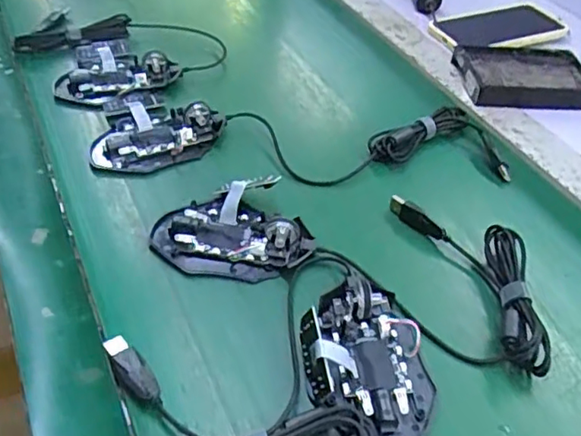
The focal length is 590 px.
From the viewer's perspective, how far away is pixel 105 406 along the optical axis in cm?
33.9

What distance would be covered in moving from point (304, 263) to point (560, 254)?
20.2 centimetres

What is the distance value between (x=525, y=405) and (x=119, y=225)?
0.309 metres

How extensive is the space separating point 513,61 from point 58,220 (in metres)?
0.507

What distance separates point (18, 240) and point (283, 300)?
0.197 metres

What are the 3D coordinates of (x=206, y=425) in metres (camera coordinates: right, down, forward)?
(-0.048, 0.120, 0.341)

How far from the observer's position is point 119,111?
536 mm

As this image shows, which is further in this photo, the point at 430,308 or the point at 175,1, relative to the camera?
the point at 175,1

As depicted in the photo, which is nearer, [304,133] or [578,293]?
[578,293]

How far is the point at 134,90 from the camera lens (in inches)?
22.01

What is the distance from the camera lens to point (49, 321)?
1.247 ft

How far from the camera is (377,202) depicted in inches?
19.01

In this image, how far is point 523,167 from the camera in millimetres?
524

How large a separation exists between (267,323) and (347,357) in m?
0.064

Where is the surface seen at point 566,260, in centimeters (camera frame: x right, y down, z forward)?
(21.2, 3.3, 45.3)

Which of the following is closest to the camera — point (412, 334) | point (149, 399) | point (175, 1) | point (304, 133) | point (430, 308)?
point (149, 399)

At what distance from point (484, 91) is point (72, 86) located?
40.4 cm

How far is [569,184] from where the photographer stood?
1.708ft

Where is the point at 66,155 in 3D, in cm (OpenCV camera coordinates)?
(-18.8, -5.3, 49.4)

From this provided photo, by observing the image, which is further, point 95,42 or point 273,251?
point 95,42

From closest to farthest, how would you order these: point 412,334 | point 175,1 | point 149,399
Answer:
point 149,399 < point 412,334 < point 175,1

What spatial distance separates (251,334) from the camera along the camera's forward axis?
39.1 cm

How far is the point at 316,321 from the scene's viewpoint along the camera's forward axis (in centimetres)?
36.2
